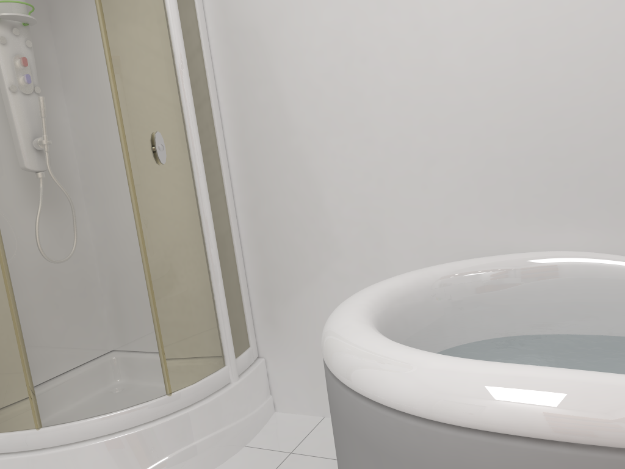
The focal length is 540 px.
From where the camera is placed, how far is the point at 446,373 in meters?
0.84

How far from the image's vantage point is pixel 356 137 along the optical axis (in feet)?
6.22

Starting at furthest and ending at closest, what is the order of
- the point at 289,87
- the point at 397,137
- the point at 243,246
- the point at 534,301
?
the point at 243,246 > the point at 289,87 > the point at 397,137 > the point at 534,301

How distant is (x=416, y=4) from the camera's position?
1.72 metres

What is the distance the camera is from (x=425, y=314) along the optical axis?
1.49m

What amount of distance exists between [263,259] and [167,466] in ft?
2.67

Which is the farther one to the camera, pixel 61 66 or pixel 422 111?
pixel 61 66

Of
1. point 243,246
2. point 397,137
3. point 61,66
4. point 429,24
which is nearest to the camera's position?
point 429,24

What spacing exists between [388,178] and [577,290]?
690 millimetres

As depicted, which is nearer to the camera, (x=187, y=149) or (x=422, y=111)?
(x=422, y=111)

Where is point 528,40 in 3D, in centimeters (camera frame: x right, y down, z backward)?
(64, -57, -159)

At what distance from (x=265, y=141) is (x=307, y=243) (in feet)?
1.38

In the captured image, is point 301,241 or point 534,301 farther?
point 301,241

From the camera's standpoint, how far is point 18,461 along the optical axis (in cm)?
167

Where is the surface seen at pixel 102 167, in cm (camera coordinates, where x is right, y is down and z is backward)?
(-96, -31, -247)

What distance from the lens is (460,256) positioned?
5.90ft

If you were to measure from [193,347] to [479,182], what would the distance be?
3.65 feet

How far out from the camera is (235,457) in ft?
6.40

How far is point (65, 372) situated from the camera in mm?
2443

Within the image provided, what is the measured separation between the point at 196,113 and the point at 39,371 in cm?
131

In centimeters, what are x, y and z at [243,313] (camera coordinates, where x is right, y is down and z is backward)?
(-28, 32, -217)

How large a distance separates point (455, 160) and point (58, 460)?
156cm

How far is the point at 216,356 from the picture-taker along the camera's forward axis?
1979 mm
